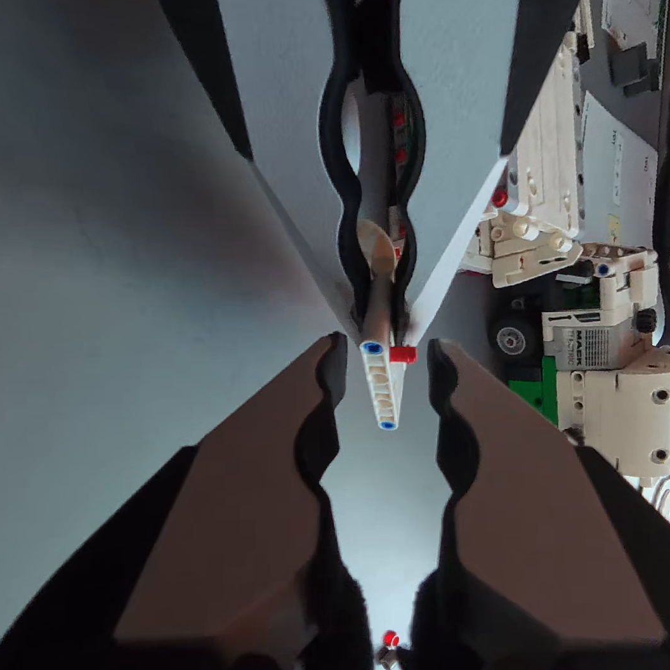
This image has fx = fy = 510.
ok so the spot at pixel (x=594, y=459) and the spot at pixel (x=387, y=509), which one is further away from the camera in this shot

The spot at pixel (x=387, y=509)

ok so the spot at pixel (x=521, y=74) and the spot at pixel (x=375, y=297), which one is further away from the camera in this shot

The spot at pixel (x=375, y=297)

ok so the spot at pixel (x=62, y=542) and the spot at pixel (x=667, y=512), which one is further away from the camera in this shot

The spot at pixel (x=667, y=512)

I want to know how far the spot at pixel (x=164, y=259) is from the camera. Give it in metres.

Approximately 0.177 m

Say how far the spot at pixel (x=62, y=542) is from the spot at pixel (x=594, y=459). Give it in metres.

Approximately 0.150 m

